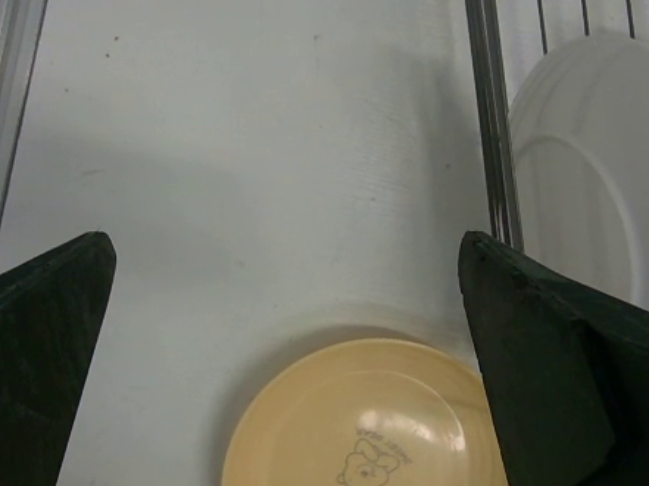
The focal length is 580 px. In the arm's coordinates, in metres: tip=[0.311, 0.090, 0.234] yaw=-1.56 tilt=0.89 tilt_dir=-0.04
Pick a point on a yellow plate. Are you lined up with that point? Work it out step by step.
Yellow plate: at (370, 433)
Spot straight below the gripper: (278, 207)
Error right in the picture ≈ 0.061 m
Error up in the picture ≈ -0.153 m
Picture right, in the arm's axes = (cos(yaw), sin(yaw)) = (cos(-1.56), sin(-1.56)) = (0.011, -1.000)
Picture up, in the arm's axes = (-sin(yaw), cos(yaw)) = (1.000, 0.011)
Move = error right * picture right + error up * picture up = 0.061 * (0.011, -1.000) + (-0.153) * (1.000, 0.011) = (-0.152, -0.063) m
New position = tip + move = (0.311, 0.090) + (-0.152, -0.063) = (0.159, 0.027) m
Length of the move = sqrt((-0.152)^2 + (-0.063)^2) = 0.165 m
Lined up (within 0.02 m)? 0.165 >= 0.02, so no
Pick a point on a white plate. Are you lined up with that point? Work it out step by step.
White plate: at (645, 201)
Spot straight below the gripper: (278, 207)
Error right in the picture ≈ 0.151 m
Error up in the picture ≈ 0.007 m
Picture right, in the arm's axes = (cos(yaw), sin(yaw)) = (cos(-1.56), sin(-1.56)) = (0.011, -1.000)
Picture up, in the arm's axes = (-sin(yaw), cos(yaw)) = (1.000, 0.011)
Move = error right * picture right + error up * picture up = 0.151 * (0.011, -1.000) + 0.007 * (1.000, 0.011) = (0.009, -0.151) m
New position = tip + move = (0.311, 0.090) + (0.009, -0.151) = (0.320, -0.061) m
Length of the move = sqrt(0.009^2 + (-0.151)^2) = 0.151 m
Lined up (within 0.02 m)? 0.151 >= 0.02, so no
